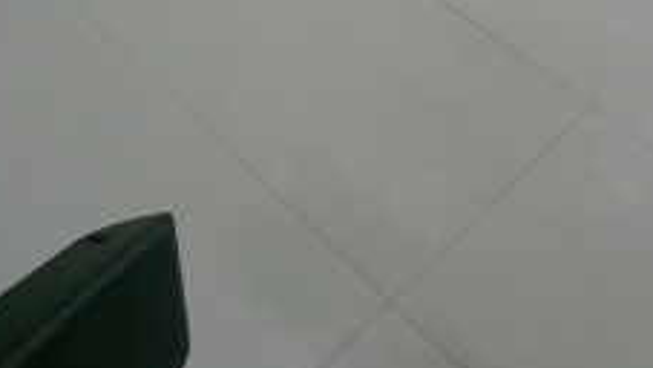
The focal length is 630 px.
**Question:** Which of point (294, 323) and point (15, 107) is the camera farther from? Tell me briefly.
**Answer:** Point (15, 107) is further.

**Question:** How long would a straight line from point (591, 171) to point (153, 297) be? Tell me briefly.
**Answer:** My estimate is 5.6 inches.

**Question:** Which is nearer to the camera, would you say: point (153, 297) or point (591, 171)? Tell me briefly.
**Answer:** Point (153, 297) is in front.

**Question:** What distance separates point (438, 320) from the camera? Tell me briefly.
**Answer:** Depth: 6.7 inches.

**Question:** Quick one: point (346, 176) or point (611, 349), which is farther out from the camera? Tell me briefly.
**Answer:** I think point (346, 176).

